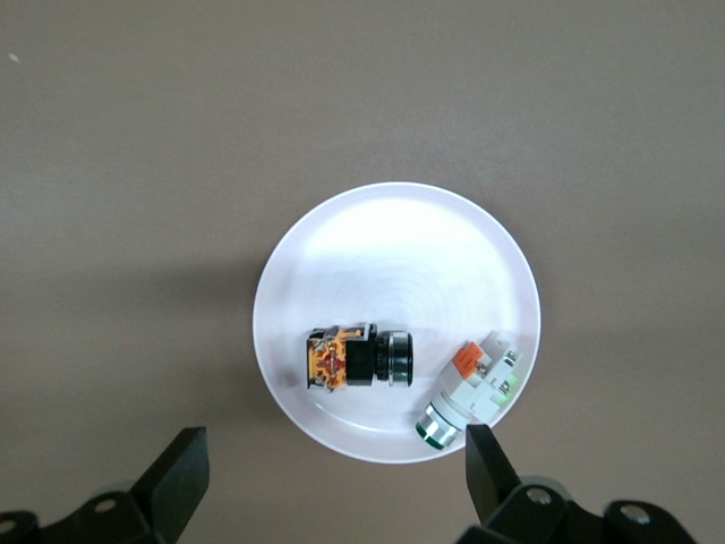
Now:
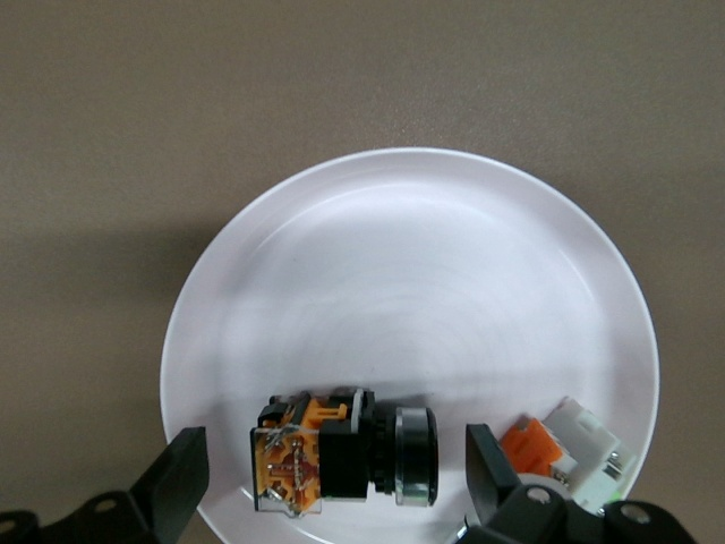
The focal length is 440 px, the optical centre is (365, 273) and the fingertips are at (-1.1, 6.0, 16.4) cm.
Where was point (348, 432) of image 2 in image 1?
[362, 340]
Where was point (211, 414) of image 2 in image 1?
[280, 338]
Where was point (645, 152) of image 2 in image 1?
[534, 185]
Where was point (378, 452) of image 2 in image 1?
[379, 354]
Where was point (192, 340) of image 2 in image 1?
[271, 292]
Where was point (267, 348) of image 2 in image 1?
[314, 298]
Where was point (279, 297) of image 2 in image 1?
[321, 268]
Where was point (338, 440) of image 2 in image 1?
[356, 344]
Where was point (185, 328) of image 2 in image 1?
[269, 284]
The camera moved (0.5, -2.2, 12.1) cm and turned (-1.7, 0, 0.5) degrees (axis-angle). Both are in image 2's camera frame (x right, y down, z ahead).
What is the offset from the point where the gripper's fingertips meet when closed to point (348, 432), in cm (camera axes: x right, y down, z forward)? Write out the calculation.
Match in image 1: (362, 340)
Lens distortion: small
Corrected for the turn = (362, 340) rotated by (1.7, 0, -0.5) degrees = (363, 327)
Disparity in y = 327 - 432 = -105 px
Pixels from centre = 327 - 273 = 54 px
Depth = (focal length × move down - pixels from centre × move ahead) / disparity = (440 × (-2.2) - 54 × 12.1) / (-105) = (-968 - 653.4) / (-105) = -1621.4 / (-105) = 15.4 cm
Right of the camera = (x - centre x) × depth / focal length = (348 - 365) × 15.4 / 440 = -0.6 cm
Down from the camera = (y - centre y) × depth / focal length = (432 - 273) × 15.4 / 440 = 5.6 cm
Offset = (right, down, depth) - fingertips = (-0.6, 5.6, 15.4) - (-1.1, 6.0, 16.4) = (0.5, -0.4, -1.0) cm
Between the fingers? yes
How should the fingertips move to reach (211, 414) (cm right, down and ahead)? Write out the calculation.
Match in image 1: (280, 338)
Lens distortion: small
Corrected for the turn = (280, 338) rotated by (1.7, 0, -0.5) degrees = (281, 325)
Disparity in y = 325 - 414 = -89 px
Pixels from centre = 325 - 273 = 52 px
Depth = (focal length × move down - pixels from centre × move ahead) / disparity = (440 × (-2.2) - 52 × 12.1) / (-89) = (-968 - 629.2) / (-89) = -1597.2 / (-89) = 17.9 cm
Right of the camera = (x - centre x) × depth / focal length = (211 - 365) × 17.9 / 440 = -6.3 cm
Down from the camera = (y - centre y) × depth / focal length = (414 - 273) × 17.9 / 440 = 5.7 cm
Offset = (right, down, depth) - fingertips = (-6.3, 5.7, 17.9) - (-1.1, 6.0, 16.4) = (-5.2, -0.3, 1.5) cm
Between the fingers? no
